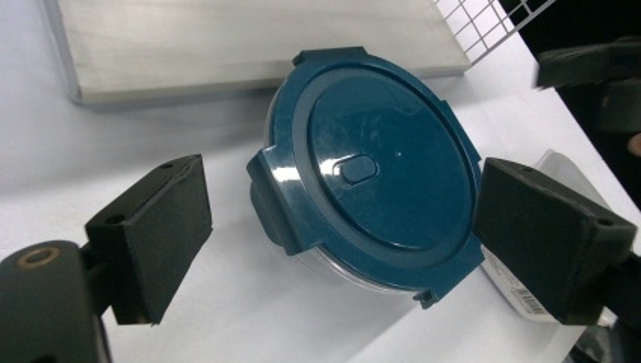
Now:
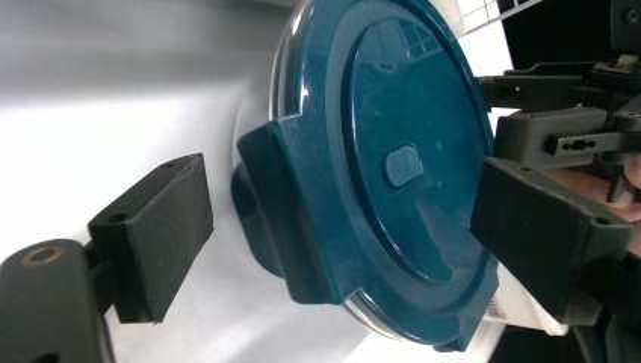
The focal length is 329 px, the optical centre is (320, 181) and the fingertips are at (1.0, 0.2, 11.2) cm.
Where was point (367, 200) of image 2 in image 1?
[329, 191]
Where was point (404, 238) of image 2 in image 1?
[363, 211]
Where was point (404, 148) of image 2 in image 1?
[359, 157]
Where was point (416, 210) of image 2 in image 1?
[373, 196]
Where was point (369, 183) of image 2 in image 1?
[329, 181]
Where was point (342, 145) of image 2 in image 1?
[307, 160]
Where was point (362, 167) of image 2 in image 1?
[322, 171]
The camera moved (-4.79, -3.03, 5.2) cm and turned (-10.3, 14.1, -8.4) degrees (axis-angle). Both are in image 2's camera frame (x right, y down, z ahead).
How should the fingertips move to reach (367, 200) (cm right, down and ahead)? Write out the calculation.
Match in image 1: (329, 191)
Lens distortion: small
With the camera's turn undone = (329, 191) rotated by (10.3, -14.1, 8.4) degrees = (249, 126)
Shift in x = 249 - 367 = -118 px
Pixels from centre = 249 - 320 = -71 px
Depth = (focal length * move right - pixels from centre * move ahead) / shift = (329 * (-4.79) - (-71) * 5.2) / (-118) = (-1575.91 - (-369.2)) / (-118) = -1206.71 / (-118) = 10.2 cm
Right of the camera = (x - centre x) * depth / focal length = (367 - 320) * 10.2 / 329 = 1.5 cm
Down from the camera = (y - centre y) * depth / focal length = (200 - 181) * 10.2 / 329 = 0.6 cm
From the fingertips = (right, down, depth) - fingertips = (1.5, 0.6, 10.2) - (1.0, 0.2, 11.2) = (0.5, 0.4, -1.0) cm
Would the fingertips close on that exact spot? yes
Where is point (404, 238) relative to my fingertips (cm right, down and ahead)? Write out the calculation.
Match in image 1: (363, 211)
Lens distortion: small
With the camera's turn undone = (363, 211) rotated by (10.3, -14.1, 8.4) degrees = (281, 152)
Shift in x = 281 - 404 = -123 px
Pixels from centre = 281 - 320 = -39 px
Depth = (focal length * move right - pixels from centre * move ahead) / shift = (329 * (-4.79) - (-39) * 5.2) / (-123) = (-1575.91 - (-202.8)) / (-123) = -1373.11 / (-123) = 11.2 cm
Right of the camera = (x - centre x) * depth / focal length = (404 - 320) * 11.2 / 329 = 2.9 cm
Down from the camera = (y - centre y) * depth / focal length = (238 - 181) * 11.2 / 329 = 1.9 cm
From the fingertips = (right, down, depth) - fingertips = (2.9, 1.9, 11.2) - (1.0, 0.2, 11.2) = (1.9, 1.7, 0.0) cm
Would the fingertips close on that exact spot? maybe
